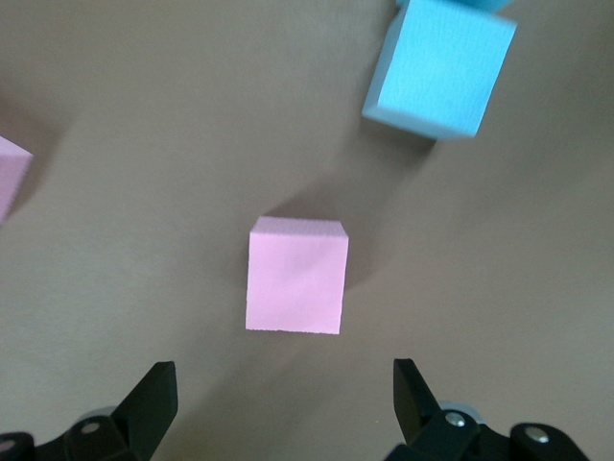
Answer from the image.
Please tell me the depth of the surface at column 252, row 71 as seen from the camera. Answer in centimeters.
Roughly 25.3 cm.

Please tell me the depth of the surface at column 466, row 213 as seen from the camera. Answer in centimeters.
Roughly 27.6 cm.

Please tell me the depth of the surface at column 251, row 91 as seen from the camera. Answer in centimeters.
Roughly 25.6 cm.

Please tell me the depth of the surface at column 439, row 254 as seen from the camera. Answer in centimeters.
Roughly 28.3 cm.

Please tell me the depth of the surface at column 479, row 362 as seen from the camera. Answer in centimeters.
Roughly 30.4 cm.

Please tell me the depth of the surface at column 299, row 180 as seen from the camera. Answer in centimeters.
Roughly 27.0 cm.

